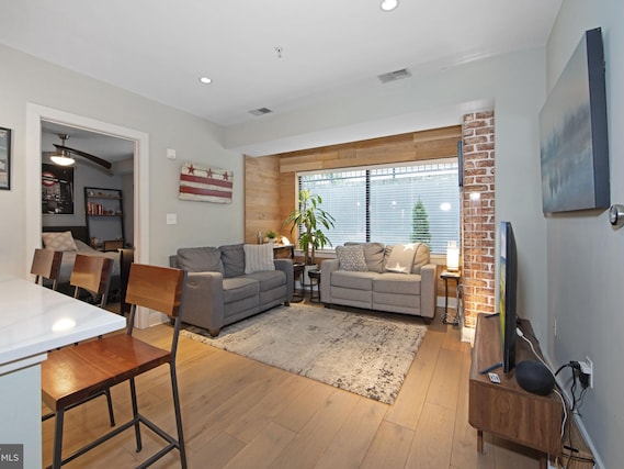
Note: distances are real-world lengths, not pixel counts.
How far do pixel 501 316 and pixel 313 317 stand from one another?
2213mm

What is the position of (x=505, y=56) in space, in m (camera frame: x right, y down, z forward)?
(1.63, -1.51, 2.61)

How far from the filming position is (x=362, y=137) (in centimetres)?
377

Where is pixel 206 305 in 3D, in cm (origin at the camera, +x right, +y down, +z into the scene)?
(-108, 73, 298)

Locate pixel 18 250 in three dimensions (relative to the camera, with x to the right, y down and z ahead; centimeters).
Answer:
(-246, 14, 237)

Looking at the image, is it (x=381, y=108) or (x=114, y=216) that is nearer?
(x=381, y=108)

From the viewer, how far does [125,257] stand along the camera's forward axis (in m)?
3.70

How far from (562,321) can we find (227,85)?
135 inches

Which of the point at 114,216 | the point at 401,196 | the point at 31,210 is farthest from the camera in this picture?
the point at 114,216

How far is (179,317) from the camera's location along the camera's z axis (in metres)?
1.25

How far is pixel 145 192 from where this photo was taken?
10.8ft

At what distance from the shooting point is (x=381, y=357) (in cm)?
257

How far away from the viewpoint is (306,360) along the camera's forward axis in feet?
8.13

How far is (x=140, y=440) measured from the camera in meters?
1.52

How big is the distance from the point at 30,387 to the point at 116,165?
6808 millimetres

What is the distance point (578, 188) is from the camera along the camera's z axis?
153 cm

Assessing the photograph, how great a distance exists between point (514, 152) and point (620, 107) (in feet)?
4.83

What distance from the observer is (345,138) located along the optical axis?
12.5ft

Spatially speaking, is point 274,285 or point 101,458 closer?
point 101,458

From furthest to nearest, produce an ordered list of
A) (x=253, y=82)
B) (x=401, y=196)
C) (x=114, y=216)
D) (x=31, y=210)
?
1. (x=114, y=216)
2. (x=401, y=196)
3. (x=253, y=82)
4. (x=31, y=210)

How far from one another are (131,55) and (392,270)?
365 cm

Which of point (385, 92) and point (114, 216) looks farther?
point (114, 216)

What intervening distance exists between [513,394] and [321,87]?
3000 mm
